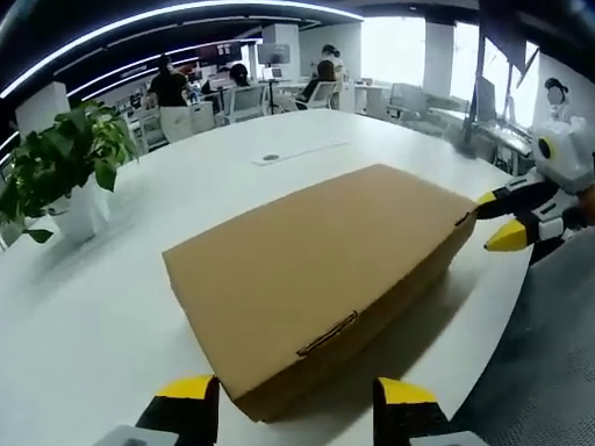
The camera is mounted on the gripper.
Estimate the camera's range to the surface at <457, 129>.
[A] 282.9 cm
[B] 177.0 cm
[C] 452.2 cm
B
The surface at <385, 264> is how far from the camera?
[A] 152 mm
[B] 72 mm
A
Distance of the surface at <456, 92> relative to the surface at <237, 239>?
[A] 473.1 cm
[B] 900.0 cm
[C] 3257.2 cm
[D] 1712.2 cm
A
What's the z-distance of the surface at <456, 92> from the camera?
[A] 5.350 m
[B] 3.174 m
B
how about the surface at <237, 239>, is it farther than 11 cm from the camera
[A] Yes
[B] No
A
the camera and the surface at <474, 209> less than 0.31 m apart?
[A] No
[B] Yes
B
